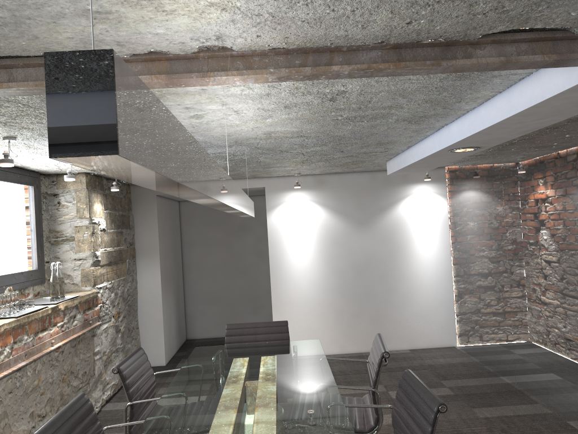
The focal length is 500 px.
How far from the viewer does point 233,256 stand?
730 cm

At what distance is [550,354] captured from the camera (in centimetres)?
389

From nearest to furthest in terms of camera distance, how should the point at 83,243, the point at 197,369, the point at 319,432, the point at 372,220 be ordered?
the point at 319,432 → the point at 197,369 → the point at 83,243 → the point at 372,220

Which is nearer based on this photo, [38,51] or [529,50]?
[38,51]

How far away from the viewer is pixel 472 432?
11.7 feet

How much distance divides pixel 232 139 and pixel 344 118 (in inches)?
32.4

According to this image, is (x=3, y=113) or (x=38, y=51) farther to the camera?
(x=3, y=113)

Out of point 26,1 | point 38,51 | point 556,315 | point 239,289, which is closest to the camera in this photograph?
point 26,1

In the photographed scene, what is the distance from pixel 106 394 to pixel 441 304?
12.5ft

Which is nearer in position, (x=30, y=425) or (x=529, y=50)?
(x=529, y=50)

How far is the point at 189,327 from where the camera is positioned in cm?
726

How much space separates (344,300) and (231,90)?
4181 millimetres

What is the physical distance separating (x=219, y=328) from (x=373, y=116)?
5119mm

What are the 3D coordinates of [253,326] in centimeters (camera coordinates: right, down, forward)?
(-27, 82, 377)

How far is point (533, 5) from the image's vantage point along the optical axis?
1.48 metres

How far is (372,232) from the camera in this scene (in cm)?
598

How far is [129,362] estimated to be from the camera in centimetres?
289

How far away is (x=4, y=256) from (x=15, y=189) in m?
0.57

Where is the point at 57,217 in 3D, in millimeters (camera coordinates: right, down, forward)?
(-2104, 3, 4545)

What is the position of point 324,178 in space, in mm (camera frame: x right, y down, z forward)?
(429, -462, 5987)

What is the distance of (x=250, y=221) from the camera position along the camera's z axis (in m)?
7.32

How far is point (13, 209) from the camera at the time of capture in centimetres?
398

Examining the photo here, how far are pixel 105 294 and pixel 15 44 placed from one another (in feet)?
11.9
